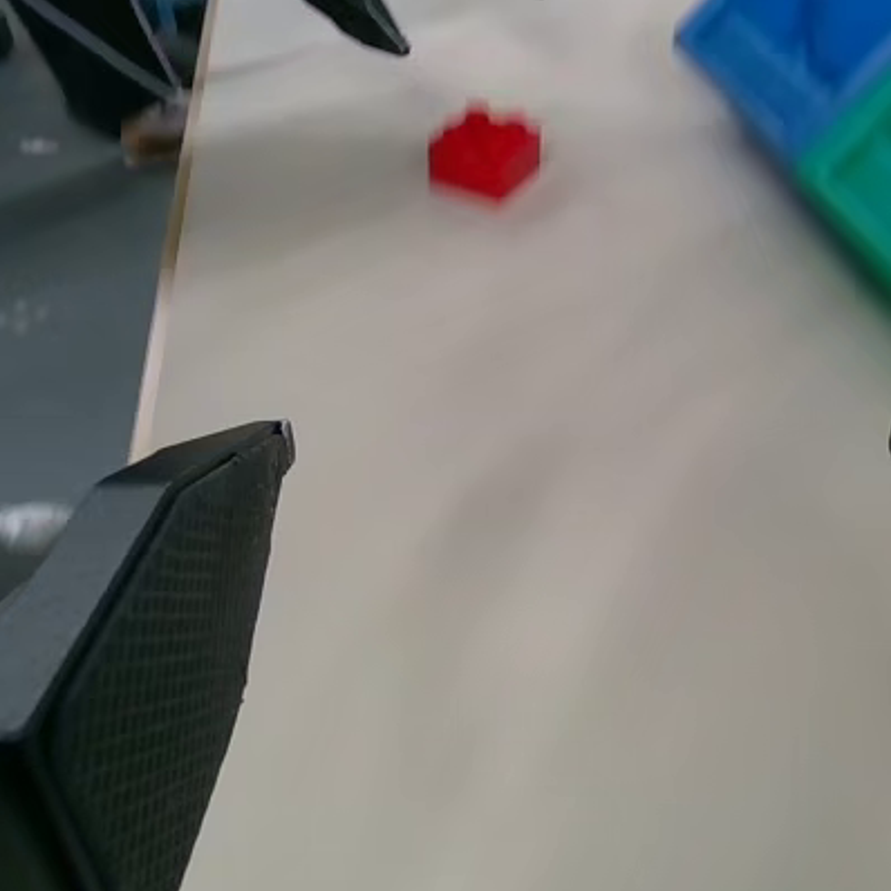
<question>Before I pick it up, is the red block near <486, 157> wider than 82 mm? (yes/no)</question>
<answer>No.</answer>
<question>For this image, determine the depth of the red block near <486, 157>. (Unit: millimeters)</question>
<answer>In camera coordinates, the red block near <486, 157> has a depth of 314 mm.</answer>
